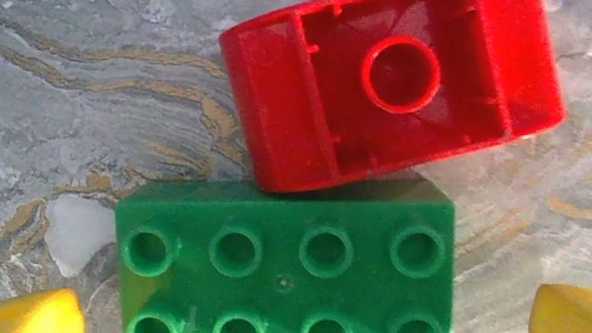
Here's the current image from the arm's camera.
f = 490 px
To keep the upturned red brick @ x=391, y=87 in view, which half of the photo should you cover, the left or right? Answer: left
Pushing the upturned red brick @ x=391, y=87 from its left side in the image, would it travel toward the edge or the middle of the photo? Answer: the edge
If the image is revealed gradually from the bottom up, which of the upturned red brick @ x=391, y=87 or the green brick @ x=284, y=271 appears first? Answer: the green brick
